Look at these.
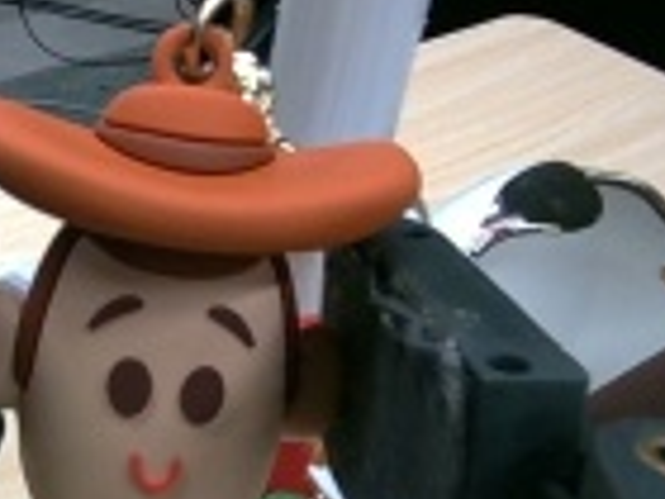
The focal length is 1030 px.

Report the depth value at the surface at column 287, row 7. 0.143 meters
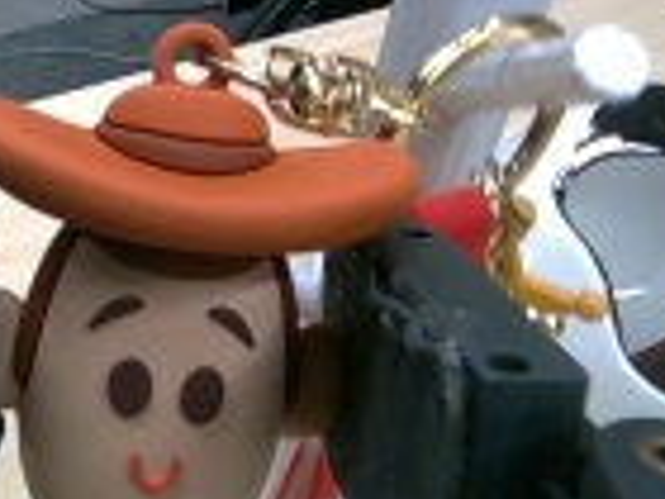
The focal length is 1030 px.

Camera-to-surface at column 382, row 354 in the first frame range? 0.091 meters
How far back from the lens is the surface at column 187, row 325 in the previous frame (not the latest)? 0.089 meters
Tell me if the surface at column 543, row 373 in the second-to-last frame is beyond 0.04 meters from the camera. yes
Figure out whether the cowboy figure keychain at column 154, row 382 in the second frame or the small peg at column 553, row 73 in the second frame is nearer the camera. the cowboy figure keychain
